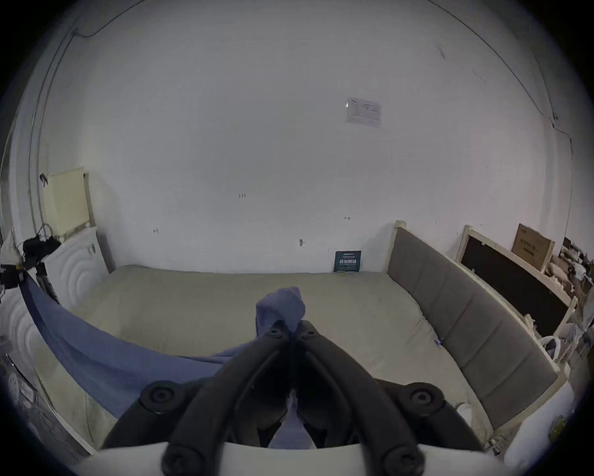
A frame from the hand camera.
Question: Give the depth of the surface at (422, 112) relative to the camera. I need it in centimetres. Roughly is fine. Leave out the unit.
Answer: 83

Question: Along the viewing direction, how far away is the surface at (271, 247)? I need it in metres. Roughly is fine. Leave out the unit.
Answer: 1.10

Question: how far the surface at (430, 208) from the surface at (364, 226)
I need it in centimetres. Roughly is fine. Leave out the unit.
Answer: 54

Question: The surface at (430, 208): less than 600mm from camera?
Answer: no

